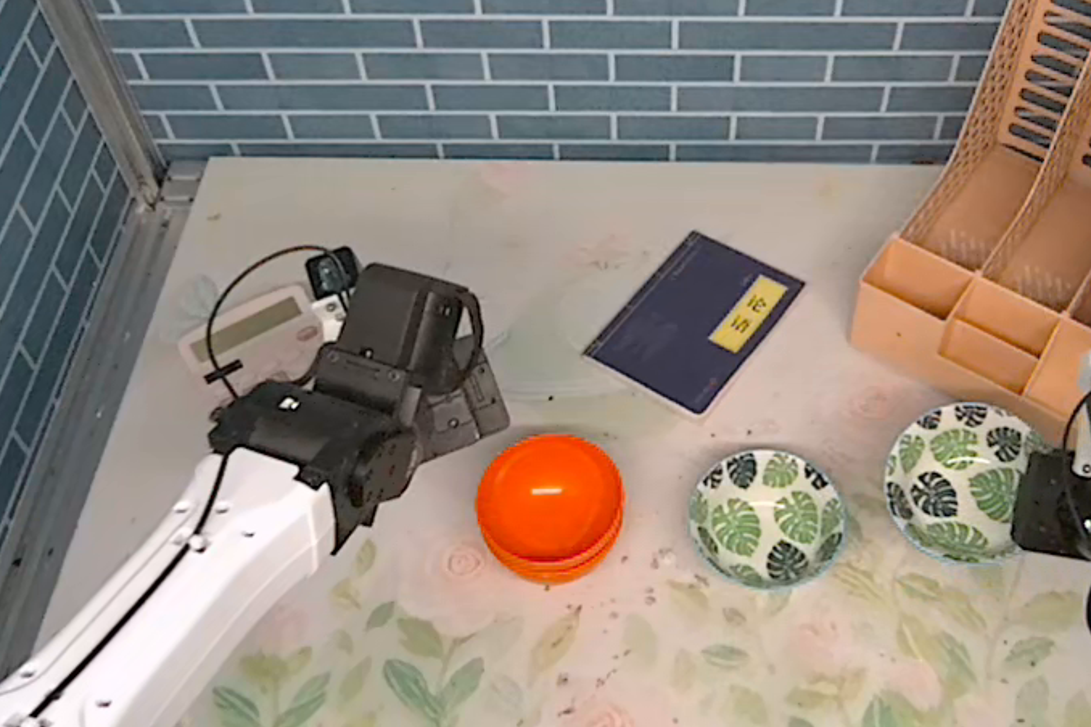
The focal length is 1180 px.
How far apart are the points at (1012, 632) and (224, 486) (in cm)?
63.6
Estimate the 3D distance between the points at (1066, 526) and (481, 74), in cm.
71.3
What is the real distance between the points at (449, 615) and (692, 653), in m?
0.19
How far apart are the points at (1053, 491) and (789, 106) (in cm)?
56.2
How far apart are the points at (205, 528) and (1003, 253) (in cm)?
83.9
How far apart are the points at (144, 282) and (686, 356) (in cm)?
54.6
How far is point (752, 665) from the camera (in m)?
0.90
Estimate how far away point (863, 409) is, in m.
1.05
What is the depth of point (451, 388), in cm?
76.4
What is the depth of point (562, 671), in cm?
89.9
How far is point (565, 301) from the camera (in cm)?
111.5
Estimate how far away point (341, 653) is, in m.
0.91
